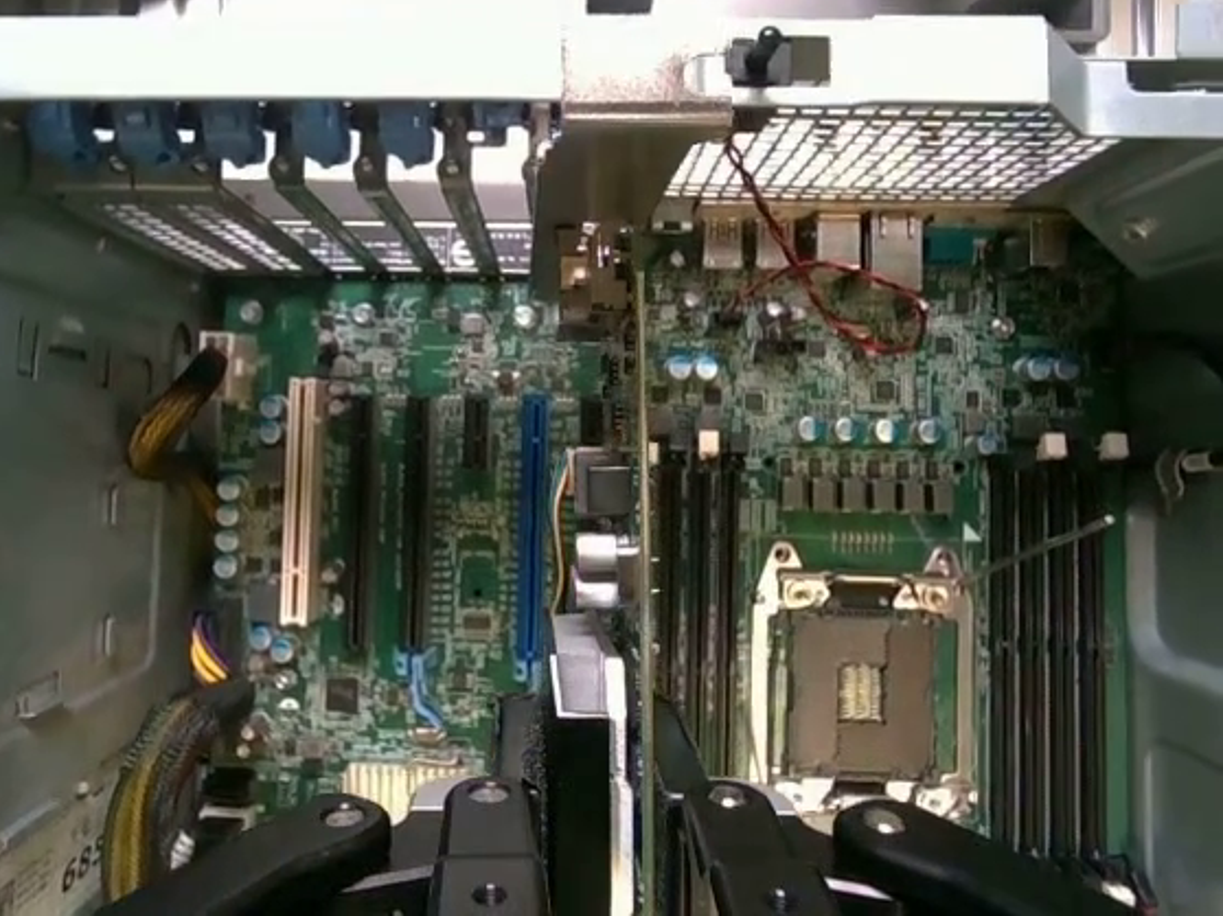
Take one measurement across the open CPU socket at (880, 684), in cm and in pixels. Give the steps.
Actual size ≈ 7.7 cm
Endpoints: (752, 686), (973, 683)
Size in pixels = sqrt((973 - 752)^2 + (686 - 683)^2) = 221 px
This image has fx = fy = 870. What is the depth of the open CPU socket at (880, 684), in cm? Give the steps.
Distance = focal length * actual size / size in pixels = 870 * 7.7 / 221 = 30.3 cm
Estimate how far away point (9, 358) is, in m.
0.21
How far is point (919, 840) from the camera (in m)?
0.09
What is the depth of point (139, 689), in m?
0.28
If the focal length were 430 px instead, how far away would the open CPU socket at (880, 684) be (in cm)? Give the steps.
Distance = focal length * actual size / size in pixels = 430 * 7.7 / 221 = 15.0 cm
